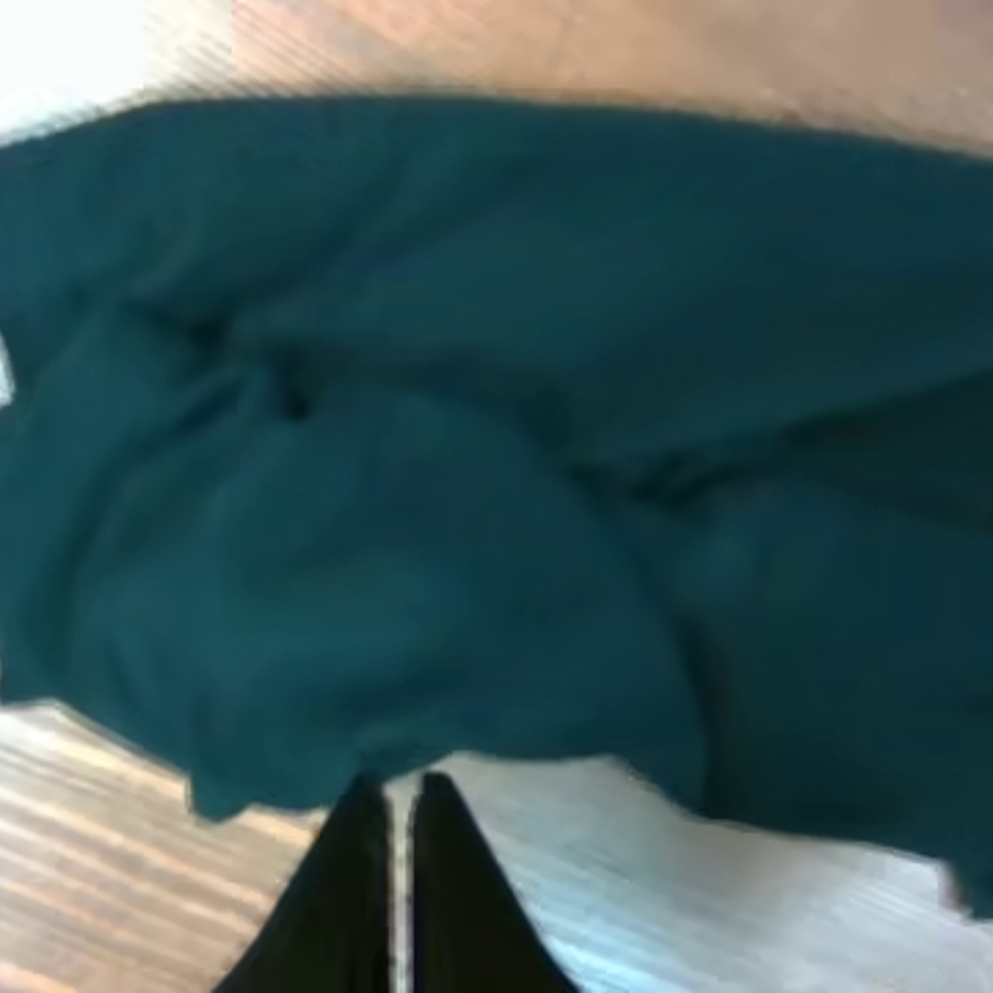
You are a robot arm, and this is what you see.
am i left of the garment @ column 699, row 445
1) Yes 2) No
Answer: 1) Yes
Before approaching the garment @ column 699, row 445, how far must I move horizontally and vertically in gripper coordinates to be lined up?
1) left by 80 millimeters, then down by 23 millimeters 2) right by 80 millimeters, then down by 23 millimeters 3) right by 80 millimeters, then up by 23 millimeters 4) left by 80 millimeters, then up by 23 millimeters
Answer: 2) right by 80 millimeters, then down by 23 millimeters
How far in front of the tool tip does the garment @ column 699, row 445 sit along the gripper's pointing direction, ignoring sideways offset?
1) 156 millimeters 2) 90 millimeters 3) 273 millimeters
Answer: 1) 156 millimeters
